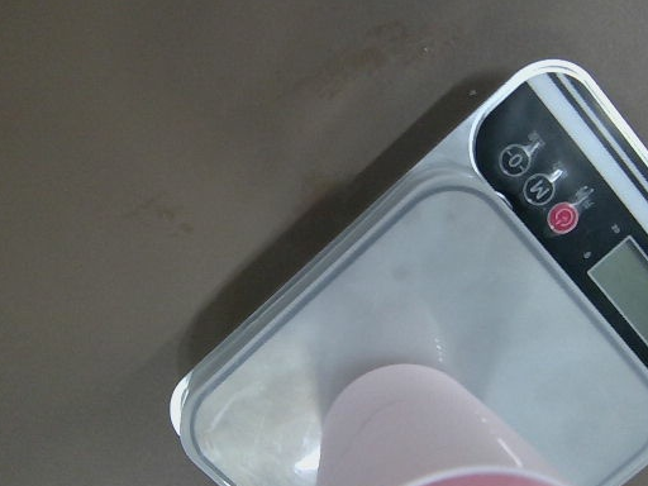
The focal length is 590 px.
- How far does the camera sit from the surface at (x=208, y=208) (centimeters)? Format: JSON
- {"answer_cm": 23.2}
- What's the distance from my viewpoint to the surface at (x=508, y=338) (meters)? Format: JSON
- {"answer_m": 0.212}
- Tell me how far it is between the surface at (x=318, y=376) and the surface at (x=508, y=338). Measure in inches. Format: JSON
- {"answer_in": 2.7}
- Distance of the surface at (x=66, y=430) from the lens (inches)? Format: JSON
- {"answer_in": 9.8}
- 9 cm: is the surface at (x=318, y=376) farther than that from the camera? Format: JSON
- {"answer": true}
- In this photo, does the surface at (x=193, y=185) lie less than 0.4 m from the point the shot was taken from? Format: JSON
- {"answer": true}
